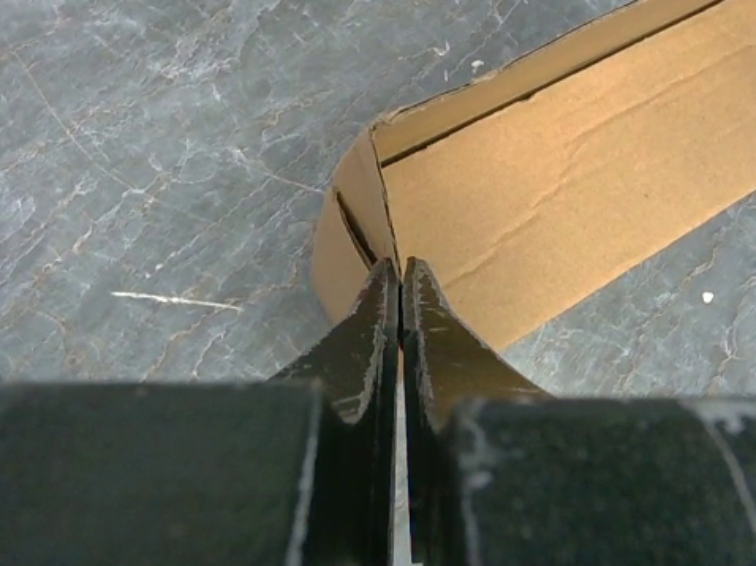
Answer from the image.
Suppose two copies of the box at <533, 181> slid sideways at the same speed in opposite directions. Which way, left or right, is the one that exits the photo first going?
Right
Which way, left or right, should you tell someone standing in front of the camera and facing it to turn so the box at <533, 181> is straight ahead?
Left
